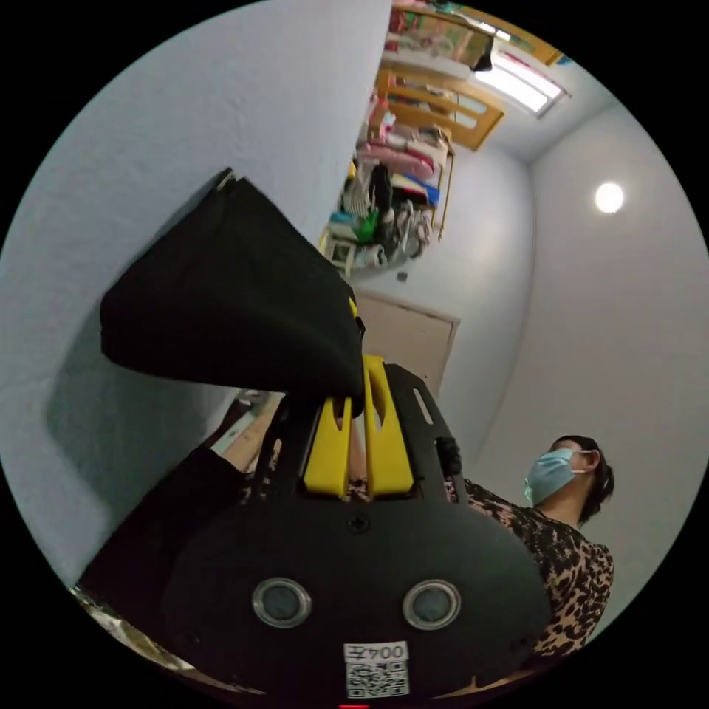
How much more remote from the camera is the point at (470, 255) than the point at (402, 198)?
=> 0.46 m
How much more remote from the camera is the point at (487, 231) than the point at (371, 194)?
=> 0.68 m
So how far away from us is the point at (490, 308) in this picture?
=> 2.31 m
Please report the distance between the lens and the point at (407, 340).
=> 2.39 m
Give the 3D distance separating the point at (407, 340) and the point at (470, 255).
=> 1.40 m
From the camera, how far is the point at (517, 388)?
=> 2.39 m
